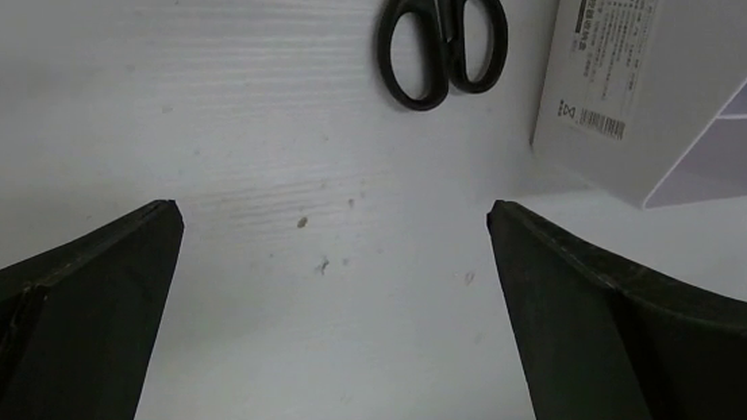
How far does the hand need to go straight ahead to be even with the white divided container at pixel column 662, row 106, in centimetres?
=> 6.3
Is the white divided container at pixel column 662, row 106 left or right of the robot hand?
=> right
